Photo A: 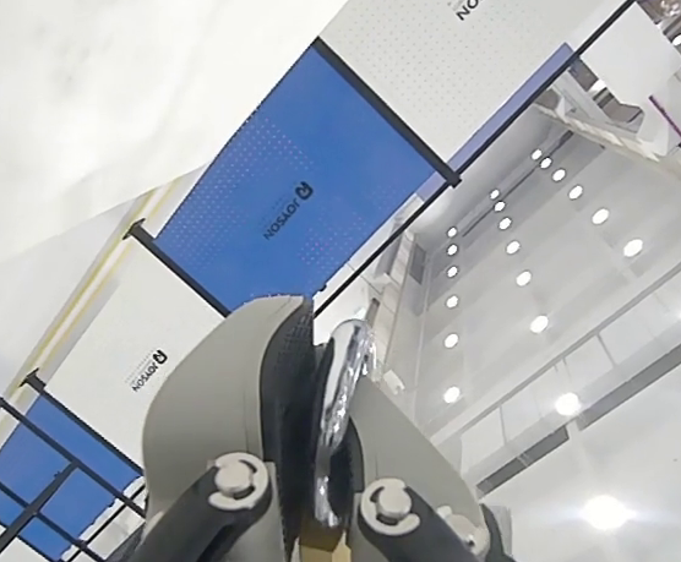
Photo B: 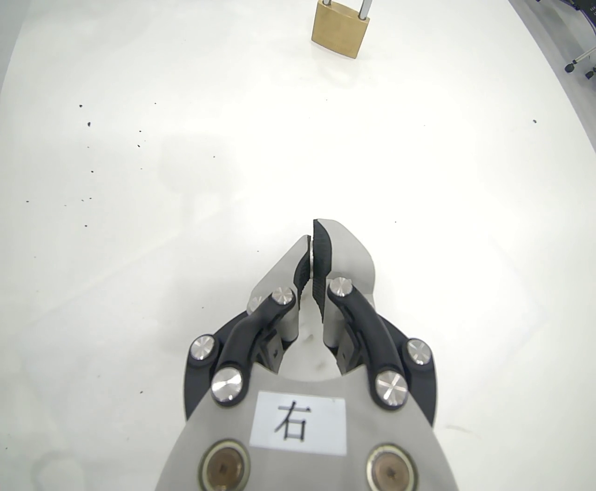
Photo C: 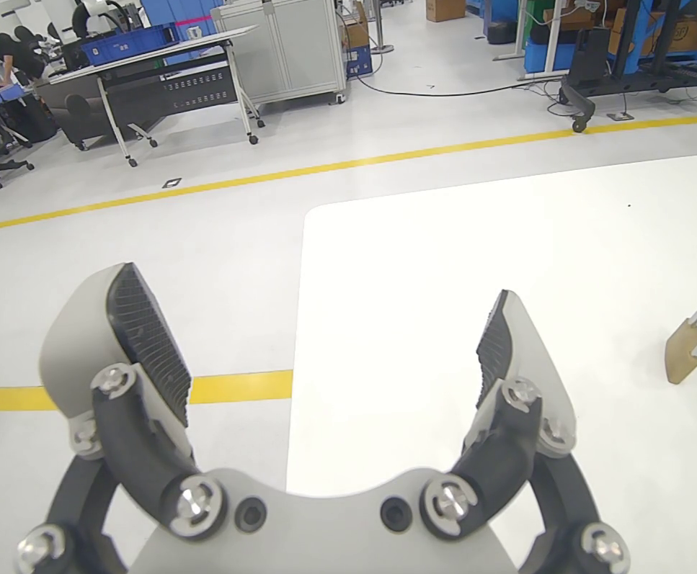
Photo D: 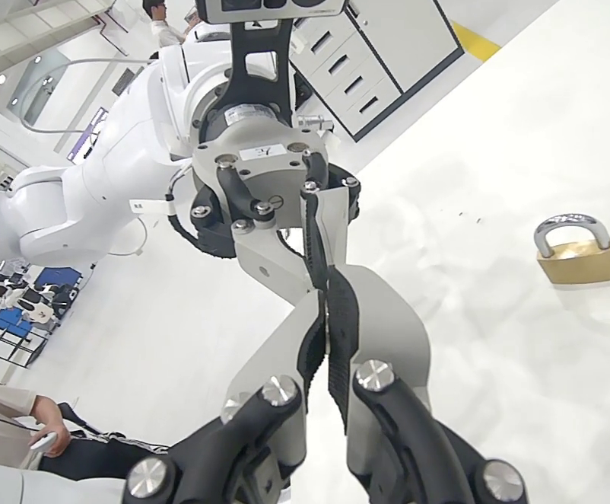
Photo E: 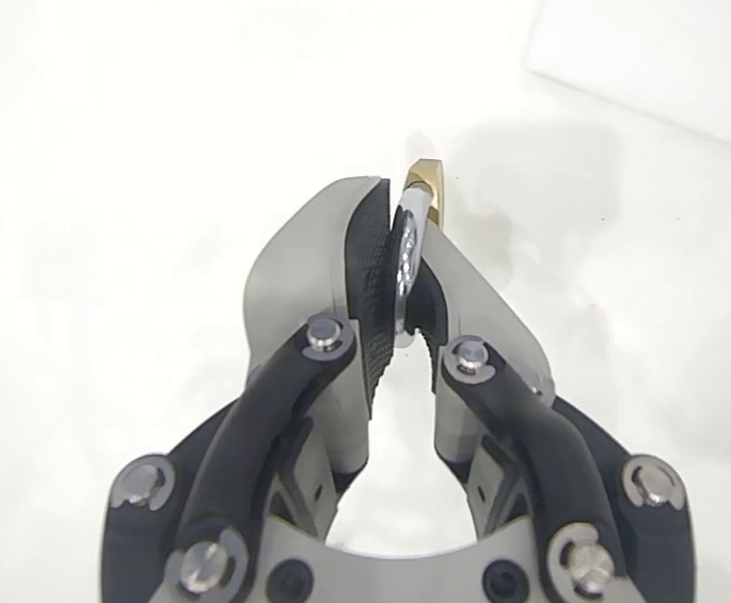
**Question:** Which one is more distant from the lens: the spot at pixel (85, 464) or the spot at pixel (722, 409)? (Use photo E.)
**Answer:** The spot at pixel (85, 464)

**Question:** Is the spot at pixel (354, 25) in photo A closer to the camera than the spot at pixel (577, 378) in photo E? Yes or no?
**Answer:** No

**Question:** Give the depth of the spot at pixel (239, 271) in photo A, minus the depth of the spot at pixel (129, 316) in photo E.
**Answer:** 3.28 metres

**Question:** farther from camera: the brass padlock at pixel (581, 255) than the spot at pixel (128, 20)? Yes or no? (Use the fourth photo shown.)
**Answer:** No

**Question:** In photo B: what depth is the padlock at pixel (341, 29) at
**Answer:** 0.18 metres

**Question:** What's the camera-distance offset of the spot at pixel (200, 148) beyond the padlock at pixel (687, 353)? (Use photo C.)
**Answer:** 2.53 metres

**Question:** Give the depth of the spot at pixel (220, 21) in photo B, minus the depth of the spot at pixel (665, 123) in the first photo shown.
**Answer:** -9.35 metres

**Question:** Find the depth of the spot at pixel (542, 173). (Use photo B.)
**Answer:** 0.19 metres

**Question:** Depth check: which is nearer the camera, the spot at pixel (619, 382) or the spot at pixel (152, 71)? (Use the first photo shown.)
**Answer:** The spot at pixel (152, 71)

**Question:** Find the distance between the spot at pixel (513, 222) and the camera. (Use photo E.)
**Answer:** 0.17 metres

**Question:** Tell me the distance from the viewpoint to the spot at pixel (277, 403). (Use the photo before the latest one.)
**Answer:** 0.08 metres

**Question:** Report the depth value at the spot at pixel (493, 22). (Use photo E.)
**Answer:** 0.15 metres

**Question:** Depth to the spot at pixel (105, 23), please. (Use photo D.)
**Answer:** 5.52 metres

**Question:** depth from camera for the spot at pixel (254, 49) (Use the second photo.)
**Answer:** 0.18 metres

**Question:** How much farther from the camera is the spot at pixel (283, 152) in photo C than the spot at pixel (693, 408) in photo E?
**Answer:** 2.32 metres

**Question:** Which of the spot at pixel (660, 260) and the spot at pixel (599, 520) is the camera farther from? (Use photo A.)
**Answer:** The spot at pixel (660, 260)

